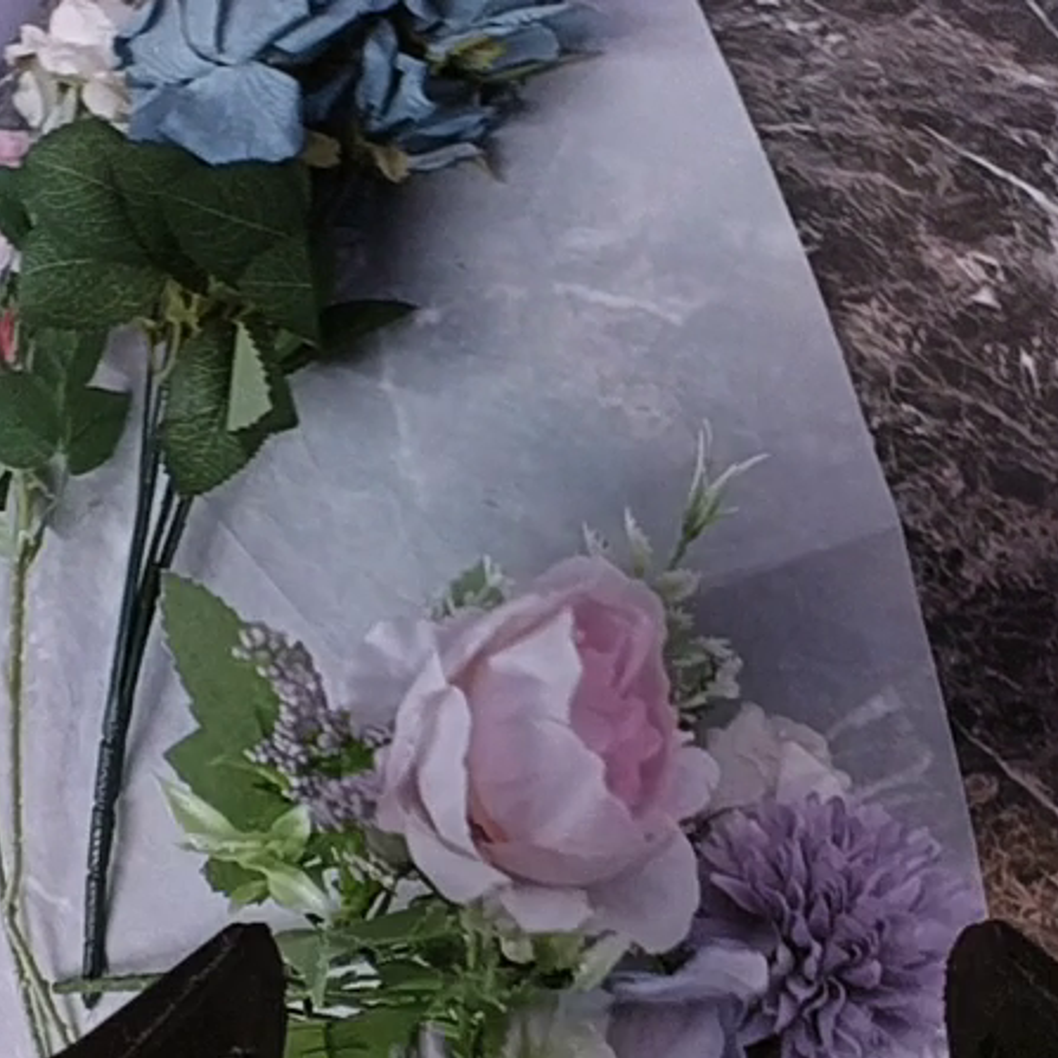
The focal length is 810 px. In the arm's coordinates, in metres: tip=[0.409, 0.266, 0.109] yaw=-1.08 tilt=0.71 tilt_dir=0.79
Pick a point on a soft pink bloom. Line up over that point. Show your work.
Soft pink bloom: pixel (543, 775)
Going straight down, the gripper lands at: (647, 948)
Offset right in the picture: about -0.012 m
Offset up in the picture: about 0.027 m
Picture right, in the arm's axes = (cos(yaw), sin(yaw)) = (cos(-1.08), sin(-1.08)) = (0.471, -0.882)
Picture up, in the arm's axes = (-sin(yaw), cos(yaw)) = (0.882, 0.471)
Move = offset right * picture right + offset up * picture up = -0.012 * (0.471, -0.882) + 0.027 * (0.882, 0.471) = (0.018, 0.023) m
Goal = tip + move = (0.409, 0.266) + (0.018, 0.023) = (0.427, 0.289) m
Distance to move = sqrt(0.018^2 + 0.023^2) = 0.029 m
Lined up before moving (within 0.02 m)? 0.029 >= 0.02, so no
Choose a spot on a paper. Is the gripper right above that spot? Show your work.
Paper: pixel (616, 294)
Going straight down, the gripper lands at: (647, 948)
Offset right in the picture: about -0.023 m
Offset up in the picture: about 0.155 m
Picture right, in the arm's axes = (cos(yaw), sin(yaw)) = (cos(-1.08), sin(-1.08)) = (0.471, -0.882)
Picture up, in the arm's axes = (-sin(yaw), cos(yaw)) = (0.882, 0.471)
Move = offset right * picture right + offset up * picture up = -0.023 * (0.471, -0.882) + 0.155 * (0.882, 0.471) = (0.126, 0.093) m
Goal = tip + move = (0.409, 0.266) + (0.126, 0.093) = (0.535, 0.359) m
Distance to move = sqrt(0.126^2 + 0.093^2) = 0.157 m
Lined up (within 0.02 m)? 0.157 >= 0.02, so no
